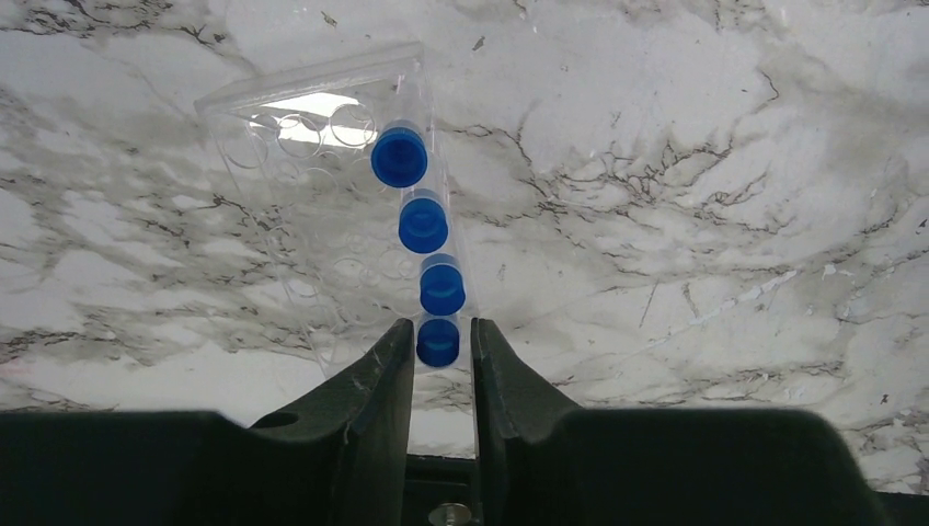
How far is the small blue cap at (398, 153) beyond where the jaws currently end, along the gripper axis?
1.0 centimetres.

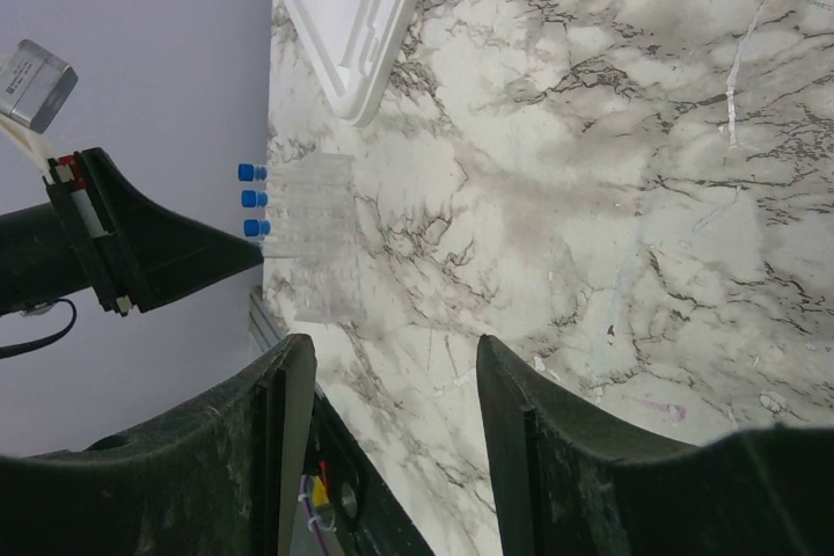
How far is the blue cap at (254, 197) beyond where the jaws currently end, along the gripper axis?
20.1 centimetres.

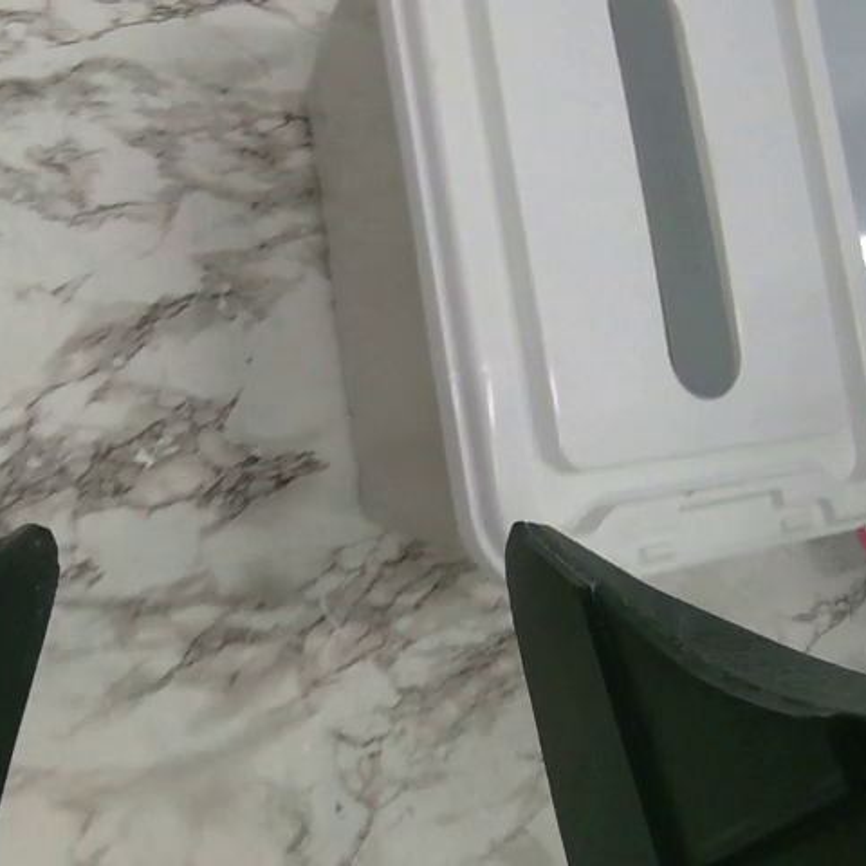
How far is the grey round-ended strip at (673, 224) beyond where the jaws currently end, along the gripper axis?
17.1 centimetres.

